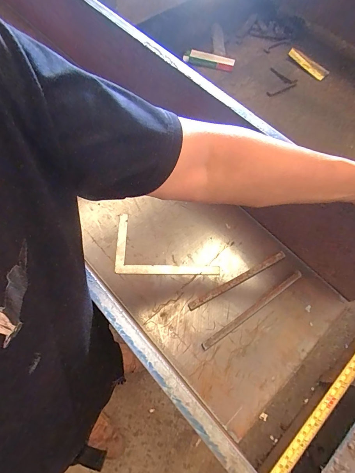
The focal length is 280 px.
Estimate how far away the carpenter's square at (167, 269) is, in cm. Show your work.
Edges: (114, 264), (219, 267)
Physical size ≈ 24.0 cm
Size in pixels = √((219 - 114)² + (267 - 264)²) = 105 px
Distance = focal length · physical size / size in pixels = 280 · 24.0 / 105 = 64.0 cm
